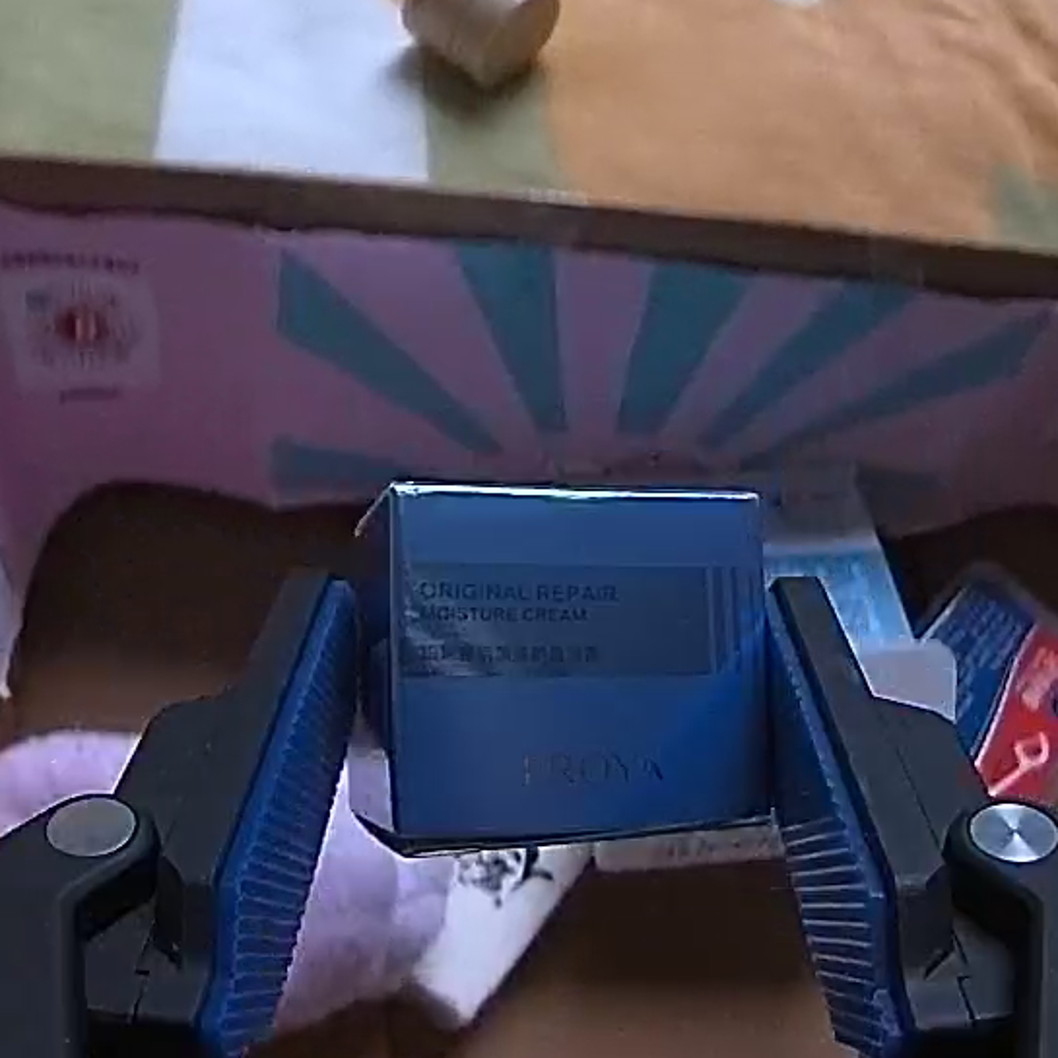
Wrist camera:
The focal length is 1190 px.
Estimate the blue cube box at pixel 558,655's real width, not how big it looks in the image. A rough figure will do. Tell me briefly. It measures about 4 cm.
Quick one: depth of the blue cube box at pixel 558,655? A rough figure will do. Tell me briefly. Estimated at 11 cm.
